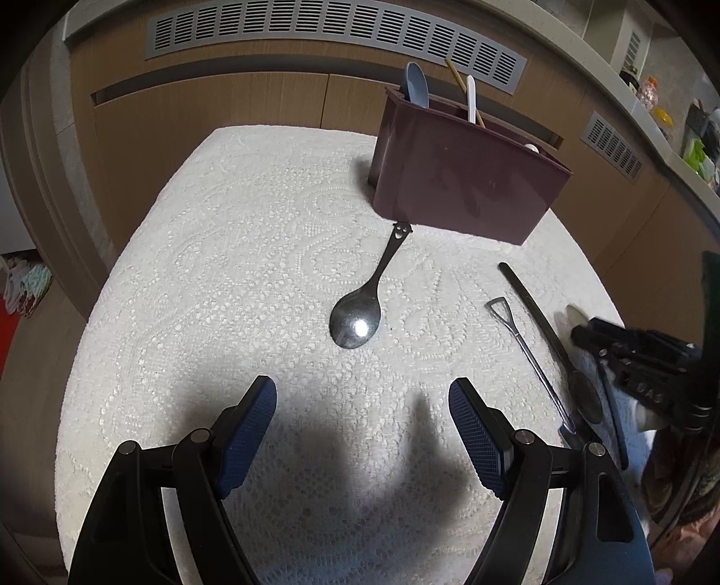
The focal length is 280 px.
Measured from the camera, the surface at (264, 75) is 28 centimetres away.
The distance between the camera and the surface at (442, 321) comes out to 18 centimetres.
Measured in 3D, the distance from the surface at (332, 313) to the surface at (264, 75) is 38 centimetres.
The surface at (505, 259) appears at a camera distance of 24 centimetres.
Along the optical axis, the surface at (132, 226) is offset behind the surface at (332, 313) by 28 centimetres.
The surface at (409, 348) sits 16 centimetres from the camera.
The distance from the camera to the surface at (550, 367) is 17 centimetres.
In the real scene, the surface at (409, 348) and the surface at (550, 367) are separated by 12 centimetres, point to point.
